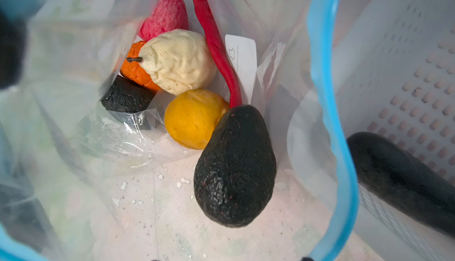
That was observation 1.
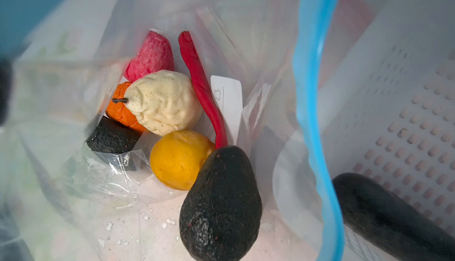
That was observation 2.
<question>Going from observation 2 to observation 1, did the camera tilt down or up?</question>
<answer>down</answer>
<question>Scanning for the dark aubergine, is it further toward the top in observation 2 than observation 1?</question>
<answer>no</answer>
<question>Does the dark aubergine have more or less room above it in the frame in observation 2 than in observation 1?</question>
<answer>more</answer>
